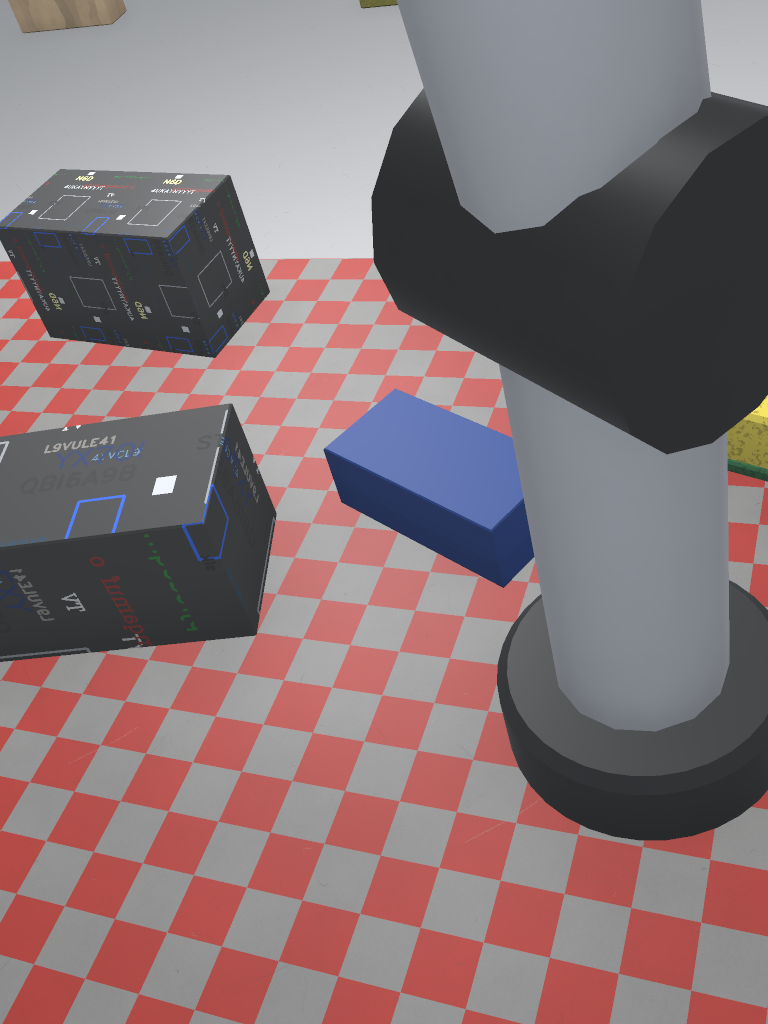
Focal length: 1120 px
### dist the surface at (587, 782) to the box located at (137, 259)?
about 36.7cm

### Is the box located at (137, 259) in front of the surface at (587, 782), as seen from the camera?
no

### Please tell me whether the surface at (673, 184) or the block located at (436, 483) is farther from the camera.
the block located at (436, 483)

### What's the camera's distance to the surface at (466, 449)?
about 45.7cm

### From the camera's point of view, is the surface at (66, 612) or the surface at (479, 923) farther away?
the surface at (66, 612)

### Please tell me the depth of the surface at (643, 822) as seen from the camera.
about 34.4cm

